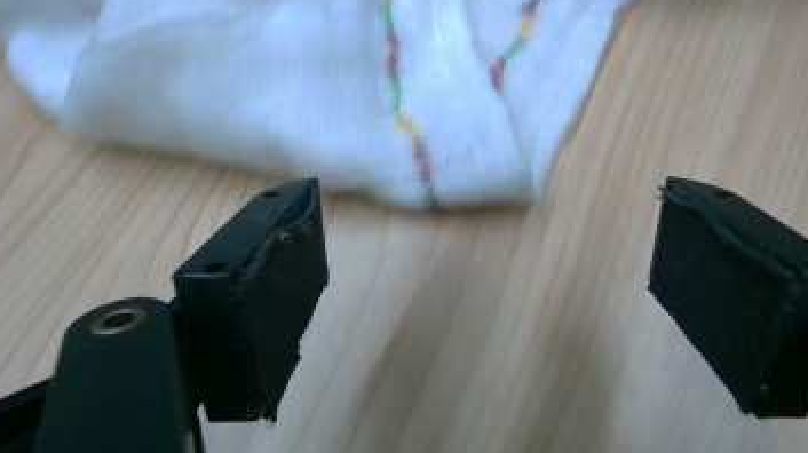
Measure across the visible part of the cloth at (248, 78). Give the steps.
Physical size ≈ 18.4 cm
Edges: (19, 78), (591, 78)
Size in the image = 591 - 19 = 572 px
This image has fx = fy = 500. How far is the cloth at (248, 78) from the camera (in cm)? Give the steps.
Depth = focal length × physical size / size in the image = 500 × 18.4 / 572 = 16.1 cm
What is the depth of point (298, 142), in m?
0.14
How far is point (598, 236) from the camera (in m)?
0.14
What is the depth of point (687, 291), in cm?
9.2
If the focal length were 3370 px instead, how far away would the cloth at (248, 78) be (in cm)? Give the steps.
Depth = focal length × physical size / size in the image = 3370 × 18.4 / 572 = 108.4 cm
